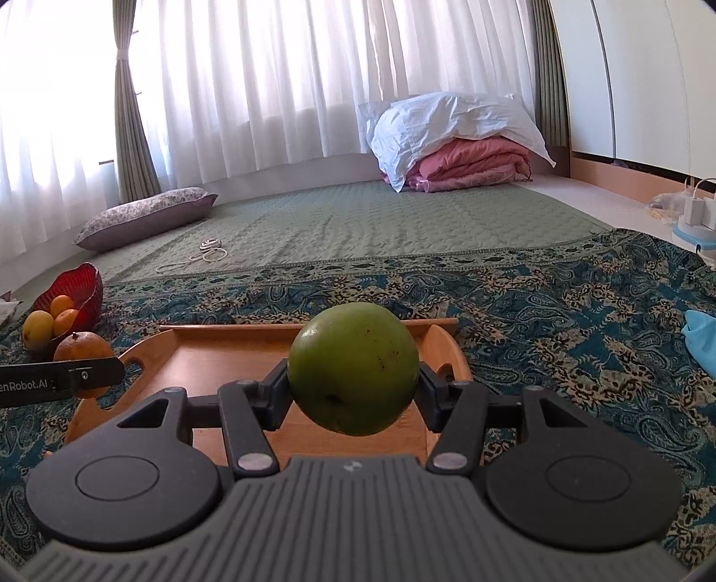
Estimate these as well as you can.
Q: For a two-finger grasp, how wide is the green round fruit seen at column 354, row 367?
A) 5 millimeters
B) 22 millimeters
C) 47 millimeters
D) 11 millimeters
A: C
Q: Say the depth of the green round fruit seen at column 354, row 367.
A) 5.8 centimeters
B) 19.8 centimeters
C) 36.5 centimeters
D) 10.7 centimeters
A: D
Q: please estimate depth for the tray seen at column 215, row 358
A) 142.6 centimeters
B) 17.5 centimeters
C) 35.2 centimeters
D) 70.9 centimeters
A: C
